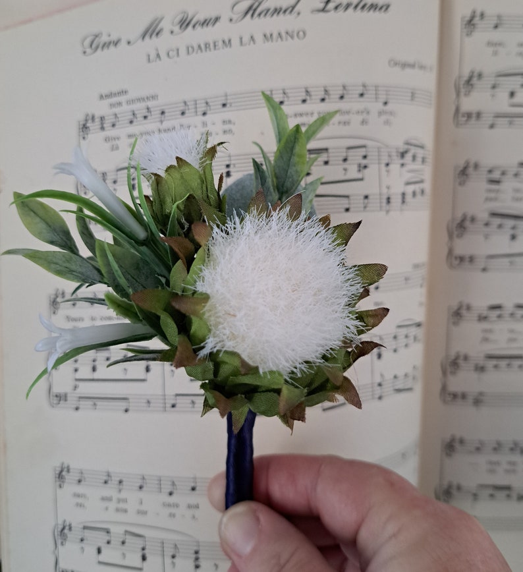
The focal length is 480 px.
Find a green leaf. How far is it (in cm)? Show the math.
Pixel: (89, 348)
Endpoints: (26, 393), (152, 331)
Size in the image = sqrt((152 - 26)^2 + (393 - 331)^2) = 140 px
Actual size ≈ 3.7 cm
Distance = focal length * actual size / size in the image = 480 * 3.7 / 140 = 12.7 cm
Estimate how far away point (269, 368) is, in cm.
11.9
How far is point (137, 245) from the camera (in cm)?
13.3
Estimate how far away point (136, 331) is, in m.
0.132
